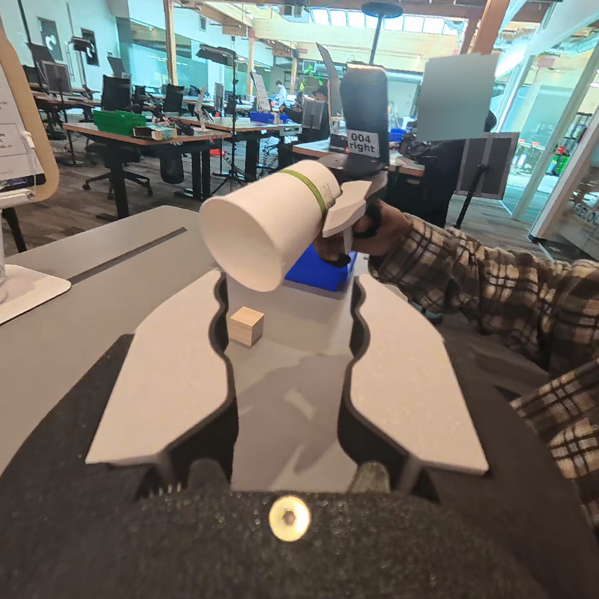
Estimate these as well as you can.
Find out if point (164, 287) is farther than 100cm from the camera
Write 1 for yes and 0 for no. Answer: 0
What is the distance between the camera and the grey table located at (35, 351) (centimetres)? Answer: Approximately 41.9cm
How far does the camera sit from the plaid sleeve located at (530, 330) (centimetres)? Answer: Approximately 41.2cm
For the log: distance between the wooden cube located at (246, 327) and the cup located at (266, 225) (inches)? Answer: Approximately 10.6in
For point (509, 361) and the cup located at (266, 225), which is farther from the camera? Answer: Point (509, 361)
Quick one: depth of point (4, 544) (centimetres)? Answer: Approximately 4.8cm
